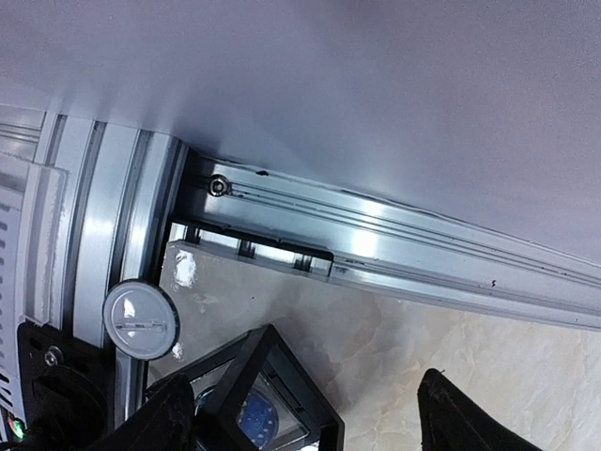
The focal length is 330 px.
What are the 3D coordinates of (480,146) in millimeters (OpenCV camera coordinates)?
(53, -24, 86)

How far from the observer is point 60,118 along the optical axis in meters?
0.147

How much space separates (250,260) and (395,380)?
98 mm

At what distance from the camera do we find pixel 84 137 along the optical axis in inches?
5.82

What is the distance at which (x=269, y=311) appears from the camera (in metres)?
0.154

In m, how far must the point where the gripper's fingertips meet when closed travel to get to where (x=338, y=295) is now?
0.064

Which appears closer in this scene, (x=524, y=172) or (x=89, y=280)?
(x=524, y=172)

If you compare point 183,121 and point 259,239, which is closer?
point 183,121

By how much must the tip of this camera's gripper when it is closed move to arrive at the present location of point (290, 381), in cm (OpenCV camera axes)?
(-0.6, 2.2, 5.1)

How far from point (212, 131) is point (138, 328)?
0.339 feet

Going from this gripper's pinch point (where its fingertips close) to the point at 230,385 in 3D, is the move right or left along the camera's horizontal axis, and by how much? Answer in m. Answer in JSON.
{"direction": "left", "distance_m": 0.026}

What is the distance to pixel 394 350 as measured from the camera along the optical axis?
0.512 feet

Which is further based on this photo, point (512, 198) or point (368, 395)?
point (368, 395)

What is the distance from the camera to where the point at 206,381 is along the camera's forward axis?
0.143m

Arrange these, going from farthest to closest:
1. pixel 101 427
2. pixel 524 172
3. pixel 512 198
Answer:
pixel 101 427, pixel 512 198, pixel 524 172

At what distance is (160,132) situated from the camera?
149 mm

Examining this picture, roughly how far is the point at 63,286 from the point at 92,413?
7.7 centimetres

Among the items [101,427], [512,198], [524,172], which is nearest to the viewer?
[524,172]

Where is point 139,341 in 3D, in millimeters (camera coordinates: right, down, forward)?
(-83, 59, 149)

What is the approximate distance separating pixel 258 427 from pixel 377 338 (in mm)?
74

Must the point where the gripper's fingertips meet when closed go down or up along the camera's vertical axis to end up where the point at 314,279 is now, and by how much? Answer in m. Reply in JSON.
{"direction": "up", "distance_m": 0.026}

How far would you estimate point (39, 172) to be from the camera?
145 mm

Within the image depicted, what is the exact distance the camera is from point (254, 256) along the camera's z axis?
170 mm

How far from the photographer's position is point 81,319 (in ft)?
0.495

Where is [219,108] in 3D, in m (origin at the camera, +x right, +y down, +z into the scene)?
(-0.029, -0.041, 0.109)

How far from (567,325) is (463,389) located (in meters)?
0.087

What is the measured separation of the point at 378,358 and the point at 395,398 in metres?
0.028
